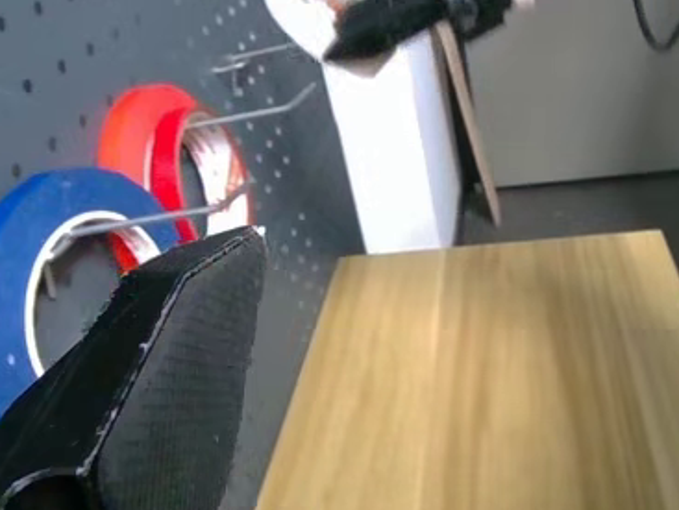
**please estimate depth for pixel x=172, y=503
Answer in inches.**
3.0 in

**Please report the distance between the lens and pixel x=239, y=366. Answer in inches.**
3.8 in

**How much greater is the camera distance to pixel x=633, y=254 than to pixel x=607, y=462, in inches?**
6.0 in

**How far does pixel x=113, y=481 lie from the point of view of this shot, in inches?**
2.6 in

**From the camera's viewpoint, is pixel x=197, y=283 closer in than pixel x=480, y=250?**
Yes

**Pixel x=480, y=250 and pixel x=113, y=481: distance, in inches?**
21.5 in

